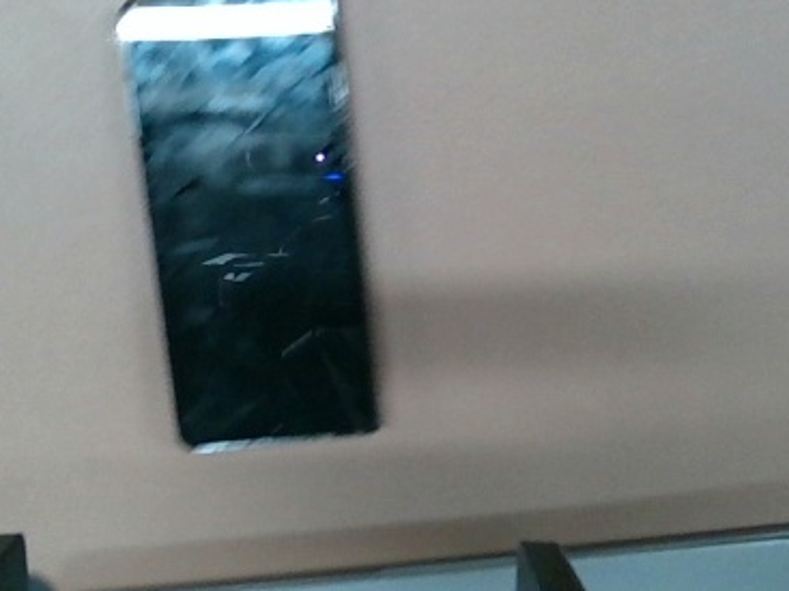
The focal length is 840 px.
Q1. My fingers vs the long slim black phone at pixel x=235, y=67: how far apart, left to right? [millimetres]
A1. 21 mm left

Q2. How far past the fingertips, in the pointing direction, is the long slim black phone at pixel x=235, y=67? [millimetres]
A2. Approximately 130 mm

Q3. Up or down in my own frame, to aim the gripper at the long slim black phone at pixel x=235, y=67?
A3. Up

